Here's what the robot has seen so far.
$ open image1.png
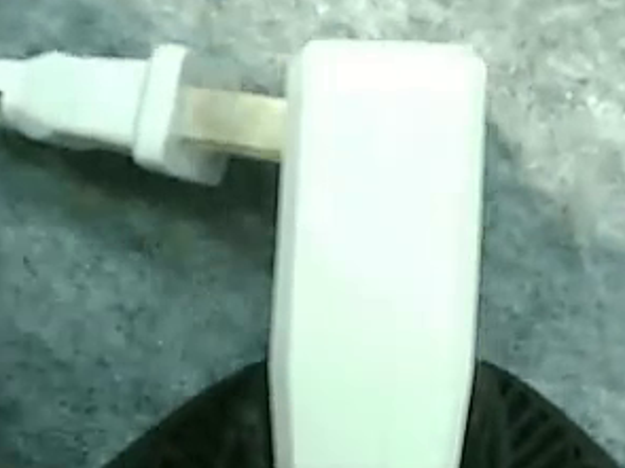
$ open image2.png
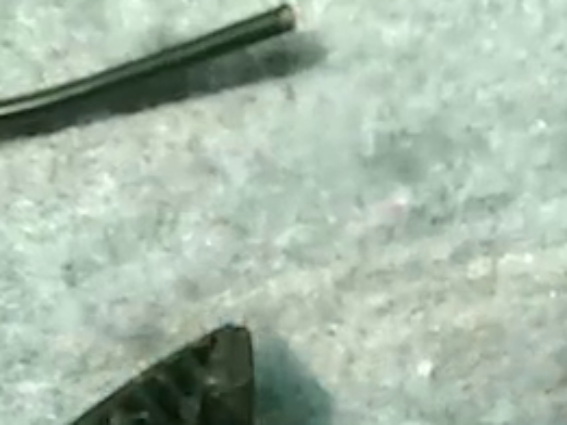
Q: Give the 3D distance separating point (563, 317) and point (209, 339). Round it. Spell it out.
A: Five centimetres.
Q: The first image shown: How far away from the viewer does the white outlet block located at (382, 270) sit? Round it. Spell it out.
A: Eleven centimetres.
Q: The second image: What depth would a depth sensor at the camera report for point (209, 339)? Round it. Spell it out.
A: Twelve centimetres.
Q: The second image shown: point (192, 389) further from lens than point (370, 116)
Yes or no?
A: No.
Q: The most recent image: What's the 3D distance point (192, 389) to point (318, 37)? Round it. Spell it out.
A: Five centimetres.
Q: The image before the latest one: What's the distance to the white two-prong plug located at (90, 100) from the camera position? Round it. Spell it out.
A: Thirteen centimetres.
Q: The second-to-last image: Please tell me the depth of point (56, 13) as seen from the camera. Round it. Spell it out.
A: Thirteen centimetres.
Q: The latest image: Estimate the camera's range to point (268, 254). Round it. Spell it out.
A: Fourteen centimetres.
